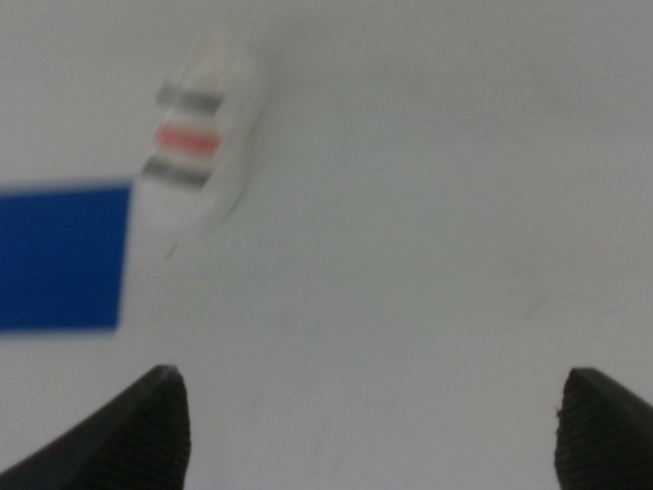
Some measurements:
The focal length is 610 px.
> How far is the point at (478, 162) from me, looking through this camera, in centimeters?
Roughly 37.8 cm from the viewpoint.
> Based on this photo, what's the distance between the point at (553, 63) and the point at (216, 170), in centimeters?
roughly 22.8 cm
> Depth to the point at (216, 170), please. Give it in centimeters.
40.3 cm or so.
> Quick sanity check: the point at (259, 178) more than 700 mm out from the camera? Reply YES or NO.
NO
